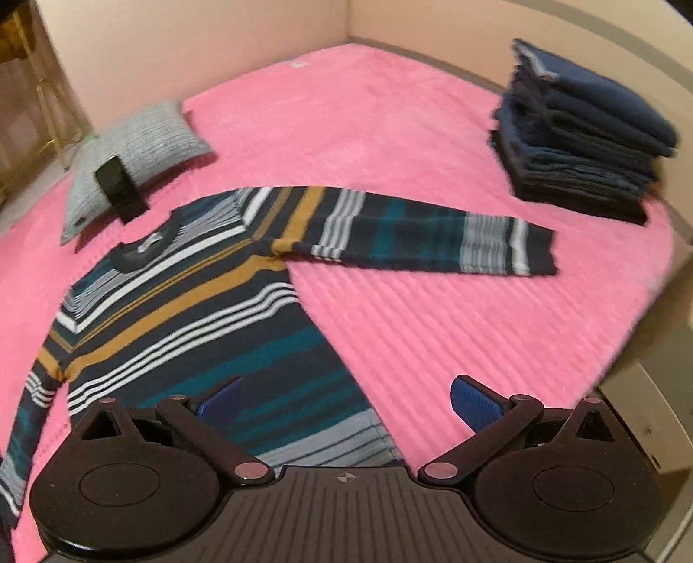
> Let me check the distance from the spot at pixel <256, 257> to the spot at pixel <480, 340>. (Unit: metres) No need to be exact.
0.34 m or so.
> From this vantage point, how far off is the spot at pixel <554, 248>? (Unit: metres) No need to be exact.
The camera is 0.45 m from the spot at pixel <554, 248>.
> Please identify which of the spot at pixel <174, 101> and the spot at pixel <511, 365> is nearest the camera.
The spot at pixel <511, 365>.
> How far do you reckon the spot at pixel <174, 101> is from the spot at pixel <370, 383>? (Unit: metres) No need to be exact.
It comes to 0.87 m.
